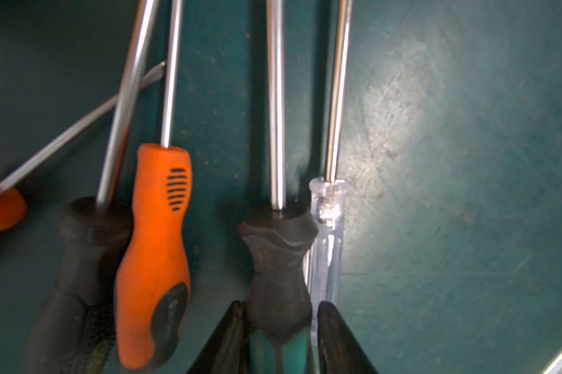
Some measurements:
Operator: To get the tool pointing straight at the orange screwdriver @ <154, 276>, which way do I go and by how much, in inches?
Robot: Left by 1.8 inches / up by 1.1 inches
